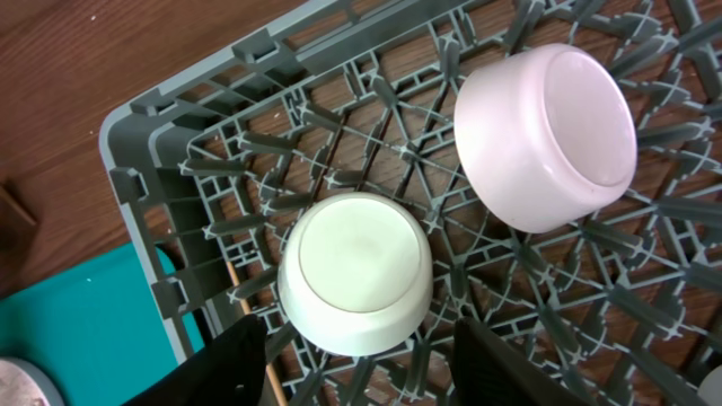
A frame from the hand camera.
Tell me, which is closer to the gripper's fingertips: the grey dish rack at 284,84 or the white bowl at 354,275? the white bowl
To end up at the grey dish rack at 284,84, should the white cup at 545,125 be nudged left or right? left
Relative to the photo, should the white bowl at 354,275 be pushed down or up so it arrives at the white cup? up
